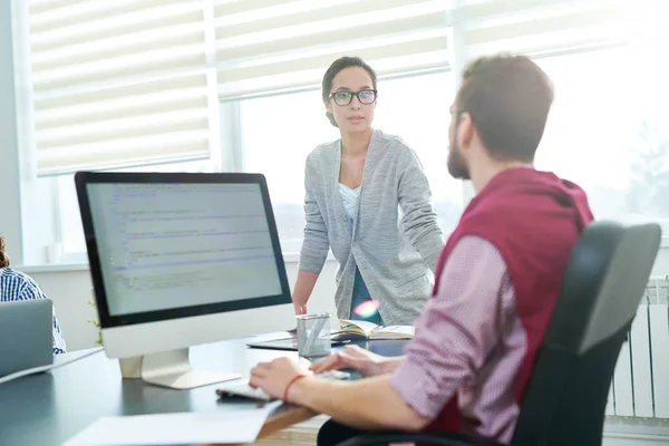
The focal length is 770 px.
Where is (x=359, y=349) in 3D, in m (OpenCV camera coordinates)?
(0.05, 0.25, 1.52)

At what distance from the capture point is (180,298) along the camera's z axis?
151 cm

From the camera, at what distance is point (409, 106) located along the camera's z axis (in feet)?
11.8

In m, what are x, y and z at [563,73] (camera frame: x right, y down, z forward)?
(0.98, -0.64, 3.30)

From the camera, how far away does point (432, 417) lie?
1092 mm

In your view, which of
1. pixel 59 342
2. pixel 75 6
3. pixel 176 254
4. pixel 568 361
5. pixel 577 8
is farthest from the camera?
pixel 75 6

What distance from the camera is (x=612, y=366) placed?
1175mm

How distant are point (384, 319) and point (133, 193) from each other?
3.95ft

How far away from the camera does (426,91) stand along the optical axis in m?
3.57

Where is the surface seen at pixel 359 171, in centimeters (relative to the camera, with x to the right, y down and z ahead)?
(9, -18, 264)

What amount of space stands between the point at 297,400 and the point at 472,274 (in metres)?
0.38

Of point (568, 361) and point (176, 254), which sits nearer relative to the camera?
point (568, 361)

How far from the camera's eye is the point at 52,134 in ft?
14.4

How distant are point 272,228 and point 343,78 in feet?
3.48

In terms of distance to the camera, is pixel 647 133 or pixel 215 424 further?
pixel 647 133

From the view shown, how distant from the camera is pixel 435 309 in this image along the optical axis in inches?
42.8

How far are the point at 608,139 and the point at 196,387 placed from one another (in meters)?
2.37

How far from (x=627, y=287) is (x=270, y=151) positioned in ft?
9.74

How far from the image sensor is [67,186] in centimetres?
458

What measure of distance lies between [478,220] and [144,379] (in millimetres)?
798

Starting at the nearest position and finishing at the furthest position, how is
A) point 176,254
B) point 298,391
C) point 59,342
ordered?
point 298,391 → point 176,254 → point 59,342

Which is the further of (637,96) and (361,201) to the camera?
(637,96)

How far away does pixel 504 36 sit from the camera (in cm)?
328
